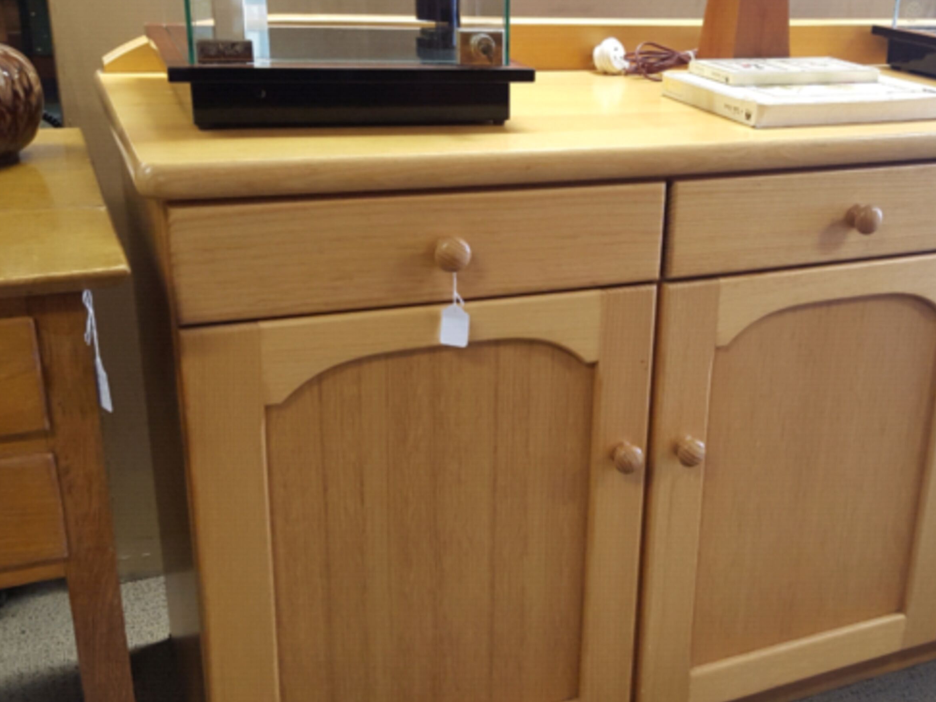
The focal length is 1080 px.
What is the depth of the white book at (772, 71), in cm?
124.6
